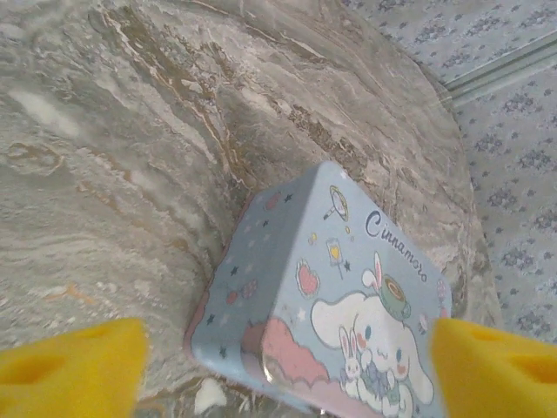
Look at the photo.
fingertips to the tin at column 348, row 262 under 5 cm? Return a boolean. False
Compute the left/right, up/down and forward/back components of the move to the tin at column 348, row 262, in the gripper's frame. 3.5 cm to the right, 4.1 cm down, 9.6 cm forward
